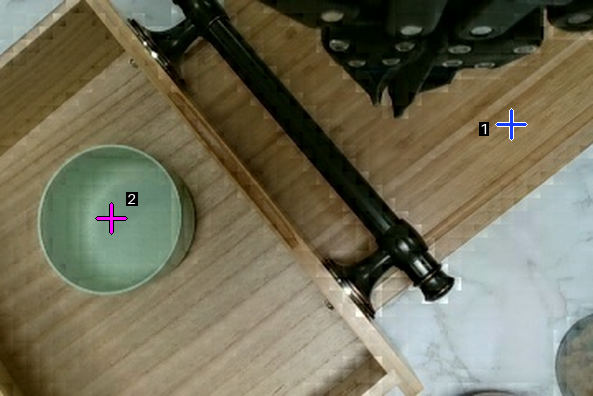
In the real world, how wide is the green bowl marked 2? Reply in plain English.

Somewhere near 0.112 m.

